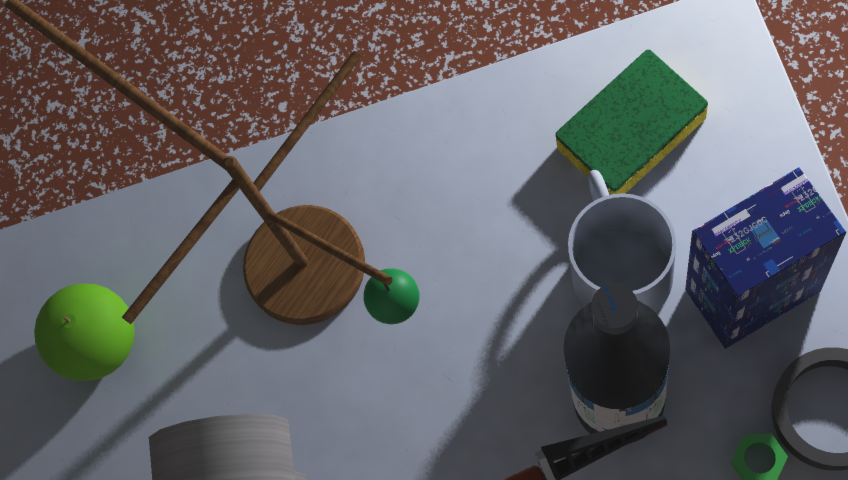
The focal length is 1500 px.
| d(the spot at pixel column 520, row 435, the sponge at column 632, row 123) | 0.28 meters. |
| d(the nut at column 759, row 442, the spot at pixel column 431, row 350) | 0.28 meters. |
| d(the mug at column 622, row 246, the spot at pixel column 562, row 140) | 0.10 meters. |
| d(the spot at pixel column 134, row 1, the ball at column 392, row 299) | 1.49 meters. |
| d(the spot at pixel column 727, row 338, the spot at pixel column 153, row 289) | 0.46 meters. |
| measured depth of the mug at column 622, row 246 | 1.29 meters. |
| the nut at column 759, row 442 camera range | 1.21 meters. |
